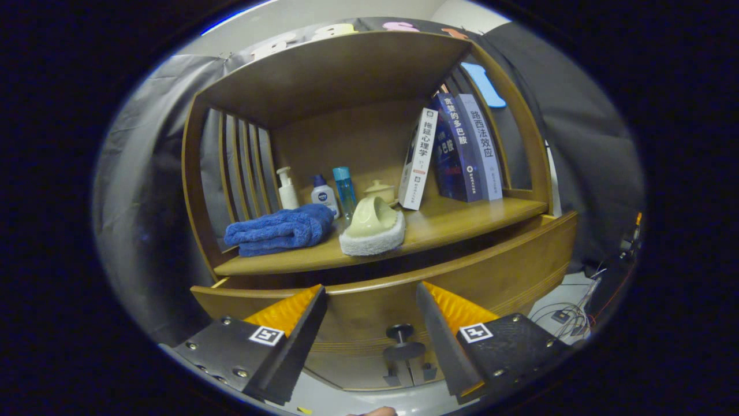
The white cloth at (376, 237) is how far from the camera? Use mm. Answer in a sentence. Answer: Relative to the camera, the white cloth at (376, 237) sits at a depth of 190mm.
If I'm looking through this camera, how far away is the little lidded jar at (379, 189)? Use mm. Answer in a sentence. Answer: The little lidded jar at (379, 189) is at a depth of 427mm.
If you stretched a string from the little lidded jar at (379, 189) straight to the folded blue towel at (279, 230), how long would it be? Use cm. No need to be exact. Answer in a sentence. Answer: The little lidded jar at (379, 189) and the folded blue towel at (279, 230) are 25cm apart.
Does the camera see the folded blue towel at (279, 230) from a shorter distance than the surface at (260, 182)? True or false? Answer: true
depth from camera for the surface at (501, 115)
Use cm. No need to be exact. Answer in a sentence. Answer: From the lens, the surface at (501, 115) is about 53cm away.
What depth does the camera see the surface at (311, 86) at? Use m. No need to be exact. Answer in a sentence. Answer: Measured from the camera, the surface at (311, 86) is 0.32m away.
